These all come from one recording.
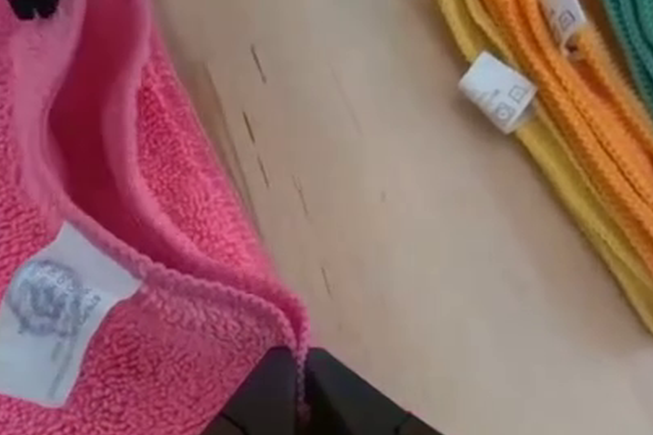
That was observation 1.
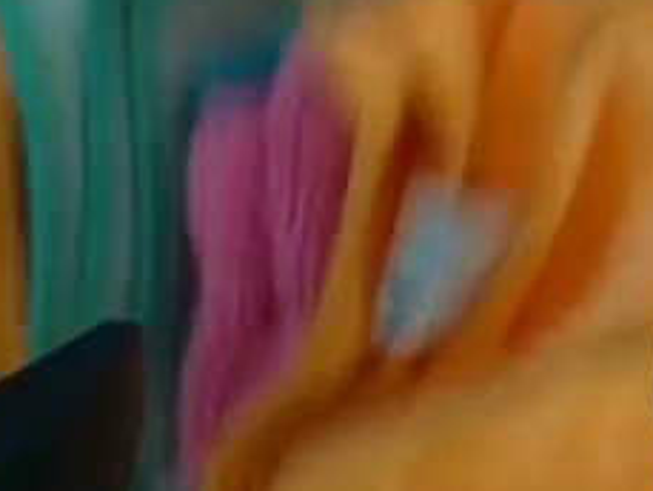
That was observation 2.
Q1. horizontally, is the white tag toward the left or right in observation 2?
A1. right

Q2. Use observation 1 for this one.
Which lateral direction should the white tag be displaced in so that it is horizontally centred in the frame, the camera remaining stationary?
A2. right

